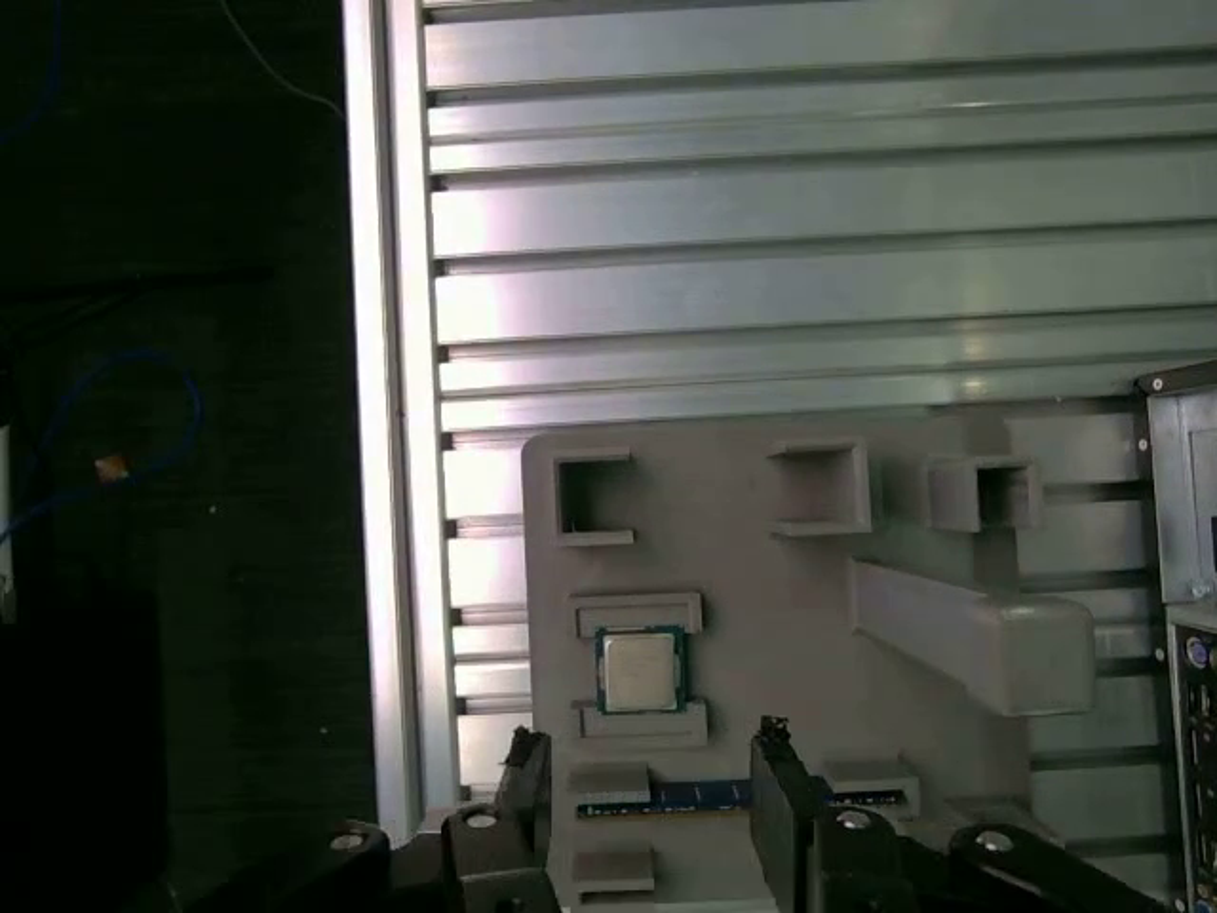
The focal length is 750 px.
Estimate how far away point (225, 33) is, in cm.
124.3
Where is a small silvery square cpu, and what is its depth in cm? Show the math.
Pixel: (639, 660)
Edge pixels: (598, 671), (684, 668)
Size in pixels = √((684 - 598)² + (671 - 668)²) = 86 px
Real size ≈ 3.6 cm
Depth = focal length × real size / size in pixels = 750 × 3.6 / 86 = 31.4 cm
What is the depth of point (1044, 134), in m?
0.346
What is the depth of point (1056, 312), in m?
0.344
